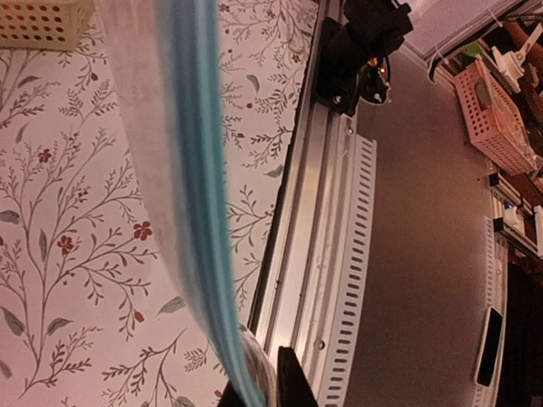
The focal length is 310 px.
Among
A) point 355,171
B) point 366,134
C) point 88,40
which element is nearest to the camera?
point 88,40

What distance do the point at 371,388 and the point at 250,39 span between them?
1.576 feet

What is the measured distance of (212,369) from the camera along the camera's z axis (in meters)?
0.257

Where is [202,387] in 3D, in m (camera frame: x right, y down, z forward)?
(-0.063, 0.171, 0.249)

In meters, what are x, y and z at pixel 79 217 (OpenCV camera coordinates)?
(-0.172, 0.013, 0.241)

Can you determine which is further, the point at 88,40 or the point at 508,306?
the point at 508,306

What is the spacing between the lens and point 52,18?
21.3cm

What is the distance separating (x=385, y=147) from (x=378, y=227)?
0.129 m

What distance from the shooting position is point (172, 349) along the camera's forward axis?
24.8 centimetres

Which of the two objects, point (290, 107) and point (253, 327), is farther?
point (290, 107)

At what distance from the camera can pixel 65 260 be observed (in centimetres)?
22.7

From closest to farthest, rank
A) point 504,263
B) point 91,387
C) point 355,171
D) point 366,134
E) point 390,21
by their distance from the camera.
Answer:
point 91,387 < point 390,21 < point 355,171 < point 366,134 < point 504,263

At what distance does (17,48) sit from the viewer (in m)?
0.240

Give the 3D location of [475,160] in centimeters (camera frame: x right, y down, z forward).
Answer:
(45.0, -9.4, 58.0)

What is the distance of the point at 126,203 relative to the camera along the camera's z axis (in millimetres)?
264

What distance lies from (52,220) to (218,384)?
0.706 ft

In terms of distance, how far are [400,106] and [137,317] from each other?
0.500 metres

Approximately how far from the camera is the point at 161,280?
0.856 feet

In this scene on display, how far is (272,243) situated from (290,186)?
0.069m

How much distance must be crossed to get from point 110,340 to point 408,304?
1.183 feet

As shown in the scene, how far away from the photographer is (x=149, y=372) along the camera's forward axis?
233 mm

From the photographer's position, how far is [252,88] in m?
0.361

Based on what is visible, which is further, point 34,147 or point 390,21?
point 390,21
